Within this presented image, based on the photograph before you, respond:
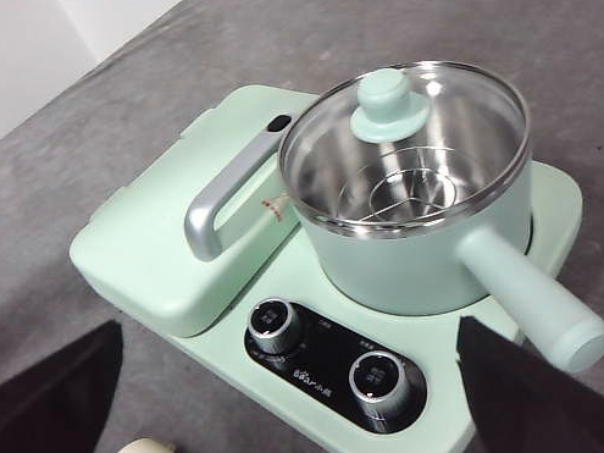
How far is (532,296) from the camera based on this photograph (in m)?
0.277

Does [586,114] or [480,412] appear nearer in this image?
[480,412]

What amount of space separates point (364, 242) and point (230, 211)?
0.433 feet

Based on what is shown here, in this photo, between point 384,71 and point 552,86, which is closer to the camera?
point 384,71

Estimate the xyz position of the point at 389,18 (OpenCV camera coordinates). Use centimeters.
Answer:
(12.1, -28.6, 75.1)

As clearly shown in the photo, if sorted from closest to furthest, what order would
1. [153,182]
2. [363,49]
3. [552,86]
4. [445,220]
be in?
1. [445,220]
2. [153,182]
3. [552,86]
4. [363,49]

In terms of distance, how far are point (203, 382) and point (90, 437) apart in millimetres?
350

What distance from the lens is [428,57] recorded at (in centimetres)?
65.8

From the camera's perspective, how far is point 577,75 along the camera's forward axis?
558mm

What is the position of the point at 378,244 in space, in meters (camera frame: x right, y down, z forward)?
(0.044, 0.010, 0.317)

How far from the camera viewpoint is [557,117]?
0.526 m

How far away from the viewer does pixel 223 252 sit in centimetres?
40.9

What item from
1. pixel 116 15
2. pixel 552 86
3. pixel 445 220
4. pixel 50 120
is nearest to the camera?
pixel 445 220

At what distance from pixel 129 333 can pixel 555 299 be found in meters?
0.369

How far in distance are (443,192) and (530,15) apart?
41.0cm

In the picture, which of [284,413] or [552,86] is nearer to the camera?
[284,413]

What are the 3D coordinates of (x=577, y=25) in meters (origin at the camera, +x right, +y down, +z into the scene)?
(0.306, -0.224, 0.612)

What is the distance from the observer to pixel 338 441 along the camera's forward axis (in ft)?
1.071

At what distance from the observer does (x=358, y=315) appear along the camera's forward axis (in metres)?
0.379

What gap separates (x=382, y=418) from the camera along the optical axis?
321 mm

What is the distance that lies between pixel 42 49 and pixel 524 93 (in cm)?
134.4

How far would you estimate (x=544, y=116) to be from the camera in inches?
20.96

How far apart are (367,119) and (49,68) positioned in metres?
1.435
